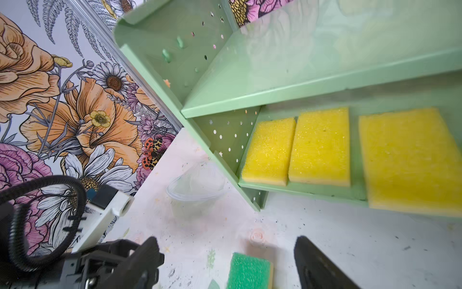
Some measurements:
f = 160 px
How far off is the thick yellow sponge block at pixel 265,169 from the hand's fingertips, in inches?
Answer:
6.3 inches in a straight line.
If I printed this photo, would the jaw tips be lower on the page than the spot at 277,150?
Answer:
Yes.
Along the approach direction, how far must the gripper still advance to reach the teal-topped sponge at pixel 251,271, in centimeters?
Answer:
9.4 centimeters ahead.
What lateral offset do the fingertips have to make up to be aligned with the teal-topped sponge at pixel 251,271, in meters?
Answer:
0.042 meters right, roughly.
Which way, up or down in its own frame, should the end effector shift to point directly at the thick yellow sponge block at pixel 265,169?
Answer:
It's down.
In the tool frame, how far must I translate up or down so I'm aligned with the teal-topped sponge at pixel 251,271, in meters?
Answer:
It's 0.195 meters down.
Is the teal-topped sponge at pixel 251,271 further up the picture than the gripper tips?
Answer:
No.
